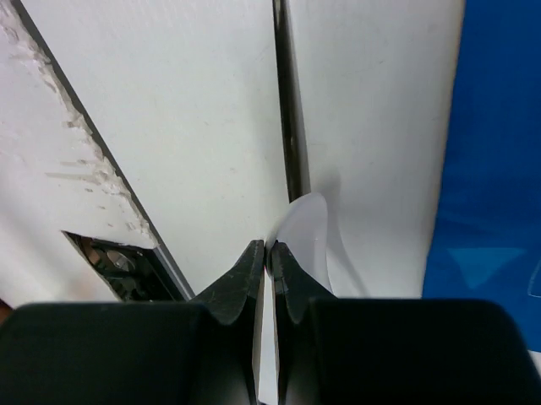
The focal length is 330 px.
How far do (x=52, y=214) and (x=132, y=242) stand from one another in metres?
0.088

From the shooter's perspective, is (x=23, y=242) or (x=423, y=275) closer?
(x=423, y=275)

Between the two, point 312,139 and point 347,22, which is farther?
point 312,139

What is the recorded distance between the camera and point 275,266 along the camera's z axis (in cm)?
11.0

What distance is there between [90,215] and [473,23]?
11.14 inches

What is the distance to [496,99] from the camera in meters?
0.111

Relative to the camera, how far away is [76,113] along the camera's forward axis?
0.656 ft

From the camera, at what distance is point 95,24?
0.497 feet

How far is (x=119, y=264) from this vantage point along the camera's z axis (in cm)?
30.9

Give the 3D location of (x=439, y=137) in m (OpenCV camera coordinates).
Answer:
(0.066, -0.025, 0.127)

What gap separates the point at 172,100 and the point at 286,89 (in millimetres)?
61

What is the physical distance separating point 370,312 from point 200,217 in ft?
0.650

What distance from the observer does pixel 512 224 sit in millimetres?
139

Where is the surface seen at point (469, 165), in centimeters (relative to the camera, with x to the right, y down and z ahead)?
(7.9, -1.4, 12.9)

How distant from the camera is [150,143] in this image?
0.192 metres

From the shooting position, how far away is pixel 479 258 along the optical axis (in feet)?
0.515

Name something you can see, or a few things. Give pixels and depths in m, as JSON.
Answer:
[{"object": "fork", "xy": [292, 127], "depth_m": 0.149}, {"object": "placemat", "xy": [495, 127], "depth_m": 0.117}]

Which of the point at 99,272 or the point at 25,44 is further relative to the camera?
the point at 99,272
